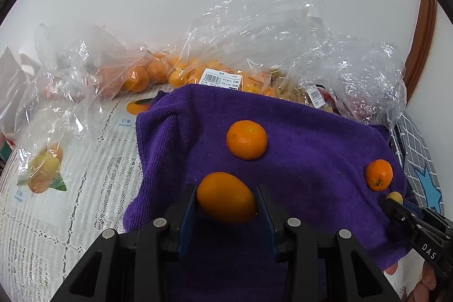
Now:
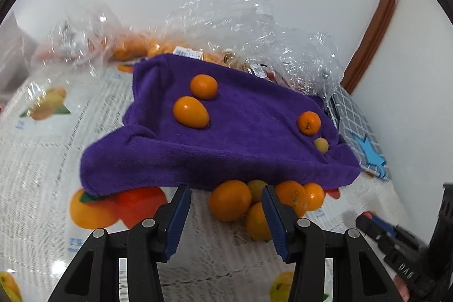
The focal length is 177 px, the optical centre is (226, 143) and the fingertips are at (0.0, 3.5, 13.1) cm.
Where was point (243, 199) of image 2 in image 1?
out of view
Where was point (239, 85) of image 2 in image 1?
[294, 123]
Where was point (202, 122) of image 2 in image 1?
[244, 212]
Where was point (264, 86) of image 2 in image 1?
[325, 122]
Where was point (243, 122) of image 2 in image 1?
[301, 193]
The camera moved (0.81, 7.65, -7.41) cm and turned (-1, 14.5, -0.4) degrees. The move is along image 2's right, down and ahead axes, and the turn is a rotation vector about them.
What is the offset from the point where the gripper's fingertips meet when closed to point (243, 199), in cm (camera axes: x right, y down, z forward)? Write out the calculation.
Same point in image 1: out of view, so can't triangulate
Estimated depth ≈ 13.2 cm
Right of the camera = (x - centre x) * depth / focal length = (243 - 226) * 13.2 / 177 = 1.3 cm
Down from the camera = (y - centre y) * depth / focal length = (199 - 143) * 13.2 / 177 = 4.2 cm
From the fingertips = (right, down, depth) - fingertips = (1.3, 4.2, 13.2) - (0.0, 3.5, 13.1) = (1.3, 0.7, 0.1) cm
Between the fingers? yes
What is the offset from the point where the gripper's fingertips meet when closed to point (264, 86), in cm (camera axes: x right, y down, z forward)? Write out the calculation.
Same point in image 1: (325, 122)
Lens distortion: noticeable, but triangulation still works here
With the camera's turn undone = (325, 122) rotated by (1, -14.5, 0.4) degrees = (273, 122)
Parallax in y = 122 - 86 = 36 px
Pixels from centre = 122 - 143 = -21 px
Depth = (focal length * move down - pixels from centre * move ahead) / parallax = (177 * 7.65 - (-21) * (-7.41)) / 36 = (1354.05 - 155.61) / 36 = 1198.44 / 36 = 33.3 cm
Right of the camera ≈ 7.5 cm
Down from the camera ≈ -11.3 cm
From the fingertips = (right, down, depth) - fingertips = (7.5, -11.3, 33.3) - (0.0, 3.5, 13.1) = (7.5, -14.8, 20.2) cm
Between the fingers? no
